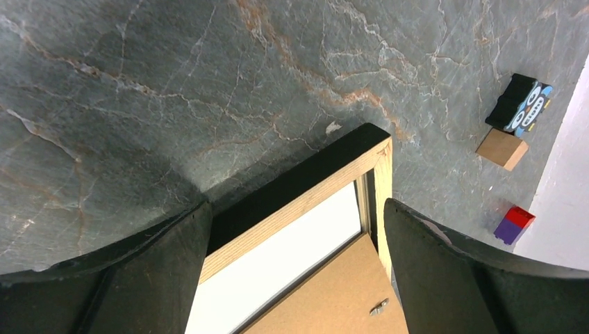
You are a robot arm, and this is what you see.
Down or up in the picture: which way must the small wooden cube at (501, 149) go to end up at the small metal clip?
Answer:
down
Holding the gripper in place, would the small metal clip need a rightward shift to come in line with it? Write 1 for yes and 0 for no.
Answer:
0
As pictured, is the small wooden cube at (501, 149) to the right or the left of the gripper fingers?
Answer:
right
